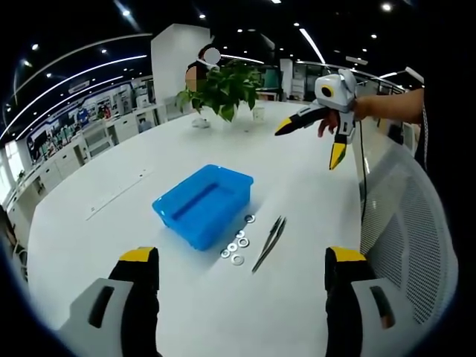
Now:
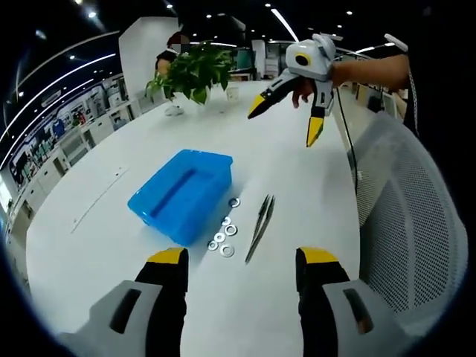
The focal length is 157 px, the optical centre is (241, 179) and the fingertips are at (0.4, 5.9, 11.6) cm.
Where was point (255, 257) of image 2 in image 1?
[262, 268]
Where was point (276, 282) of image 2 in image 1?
[279, 291]
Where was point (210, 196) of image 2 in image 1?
[229, 211]
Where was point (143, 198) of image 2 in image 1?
[167, 202]
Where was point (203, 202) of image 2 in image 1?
[222, 215]
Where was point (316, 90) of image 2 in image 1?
[339, 120]
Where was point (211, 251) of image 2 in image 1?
[223, 258]
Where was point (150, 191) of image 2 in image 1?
[174, 197]
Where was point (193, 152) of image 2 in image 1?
[218, 168]
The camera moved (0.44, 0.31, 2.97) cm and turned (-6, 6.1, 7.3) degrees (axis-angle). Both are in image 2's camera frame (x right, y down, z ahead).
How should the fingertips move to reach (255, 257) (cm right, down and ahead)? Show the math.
In image 1: (262, 268)
Lens distortion: too large to triangulate
Estimated depth ≈ 18.9 cm
Right of the camera ≈ 1.8 cm
Down from the camera ≈ 10.3 cm
From the fingertips = (right, down, depth) - fingertips = (1.8, 10.3, 18.9) - (0.4, 5.9, 11.6) = (1.4, 4.4, 7.3) cm
Is that point where the fingertips would close? no
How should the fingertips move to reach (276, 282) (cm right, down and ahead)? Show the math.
In image 1: (279, 291)
Lens distortion: too large to triangulate
Estimated depth ≈ 16.0 cm
Right of the camera ≈ 4.3 cm
Down from the camera ≈ 12.7 cm
From the fingertips = (right, down, depth) - fingertips = (4.3, 12.7, 16.0) - (0.4, 5.9, 11.6) = (3.9, 6.8, 4.4) cm
Is that point where the fingertips would close? no
